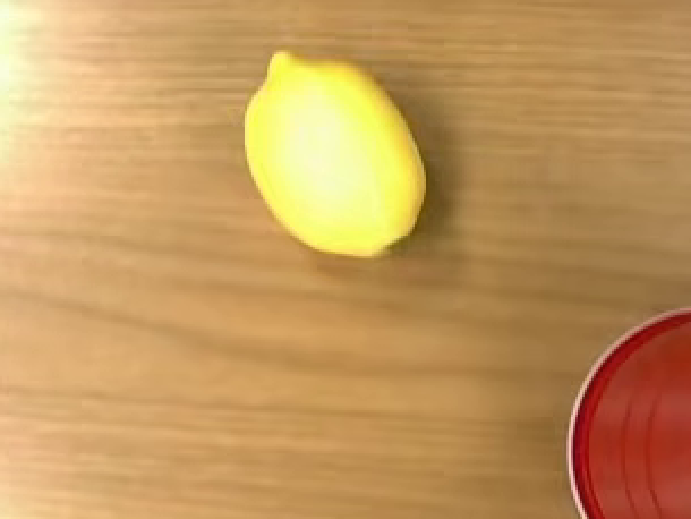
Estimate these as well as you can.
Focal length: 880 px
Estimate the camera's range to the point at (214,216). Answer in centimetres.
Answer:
around 29.7 cm
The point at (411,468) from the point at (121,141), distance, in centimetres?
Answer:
around 14.7 cm
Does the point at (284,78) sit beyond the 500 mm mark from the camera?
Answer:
no
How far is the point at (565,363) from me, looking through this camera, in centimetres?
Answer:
around 29.2 cm
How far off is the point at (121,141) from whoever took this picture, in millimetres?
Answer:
around 301 mm
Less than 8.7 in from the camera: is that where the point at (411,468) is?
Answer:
no
